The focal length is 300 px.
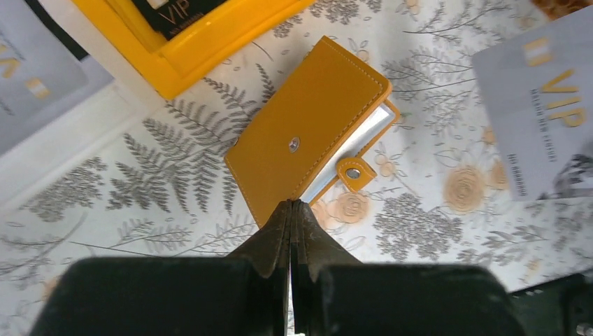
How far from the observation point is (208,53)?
0.17 metres

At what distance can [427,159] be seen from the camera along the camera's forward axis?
0.25 metres

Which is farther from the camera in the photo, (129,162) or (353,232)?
(353,232)

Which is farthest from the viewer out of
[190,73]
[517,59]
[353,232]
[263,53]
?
[353,232]

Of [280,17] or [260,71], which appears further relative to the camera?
[260,71]

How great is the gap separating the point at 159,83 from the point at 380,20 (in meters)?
0.17

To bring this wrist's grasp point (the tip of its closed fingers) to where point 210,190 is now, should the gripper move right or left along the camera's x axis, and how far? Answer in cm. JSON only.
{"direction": "left", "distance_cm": 6.2}

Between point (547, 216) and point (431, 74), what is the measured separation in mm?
183

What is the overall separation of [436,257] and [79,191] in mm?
283

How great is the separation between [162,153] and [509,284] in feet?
1.08

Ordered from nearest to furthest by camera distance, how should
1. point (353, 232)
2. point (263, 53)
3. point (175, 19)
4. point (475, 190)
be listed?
point (175, 19)
point (263, 53)
point (353, 232)
point (475, 190)

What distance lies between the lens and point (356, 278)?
0.104 feet

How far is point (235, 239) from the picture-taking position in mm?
225

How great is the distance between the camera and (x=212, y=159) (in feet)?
0.71

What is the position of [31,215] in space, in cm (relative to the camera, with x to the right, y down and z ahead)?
(-17.5, 2.9, 19.6)

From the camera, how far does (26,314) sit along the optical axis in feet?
0.66

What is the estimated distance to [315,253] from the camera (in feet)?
0.27

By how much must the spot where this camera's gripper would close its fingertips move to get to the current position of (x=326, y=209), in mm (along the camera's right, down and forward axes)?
(24, 12, 88)

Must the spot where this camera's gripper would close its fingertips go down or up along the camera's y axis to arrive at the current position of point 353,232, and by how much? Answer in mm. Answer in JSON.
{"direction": "down", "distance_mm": 31}

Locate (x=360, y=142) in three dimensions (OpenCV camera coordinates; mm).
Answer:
(34, -16, 163)

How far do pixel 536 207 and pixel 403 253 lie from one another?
0.469 ft

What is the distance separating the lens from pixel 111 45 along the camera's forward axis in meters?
0.14

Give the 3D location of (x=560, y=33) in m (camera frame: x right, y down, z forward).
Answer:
(0.117, -0.061, 0.132)

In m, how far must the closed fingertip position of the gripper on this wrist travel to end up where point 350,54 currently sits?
0.08

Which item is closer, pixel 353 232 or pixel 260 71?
pixel 260 71

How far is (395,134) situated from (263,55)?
0.12 m

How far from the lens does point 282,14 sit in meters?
0.18
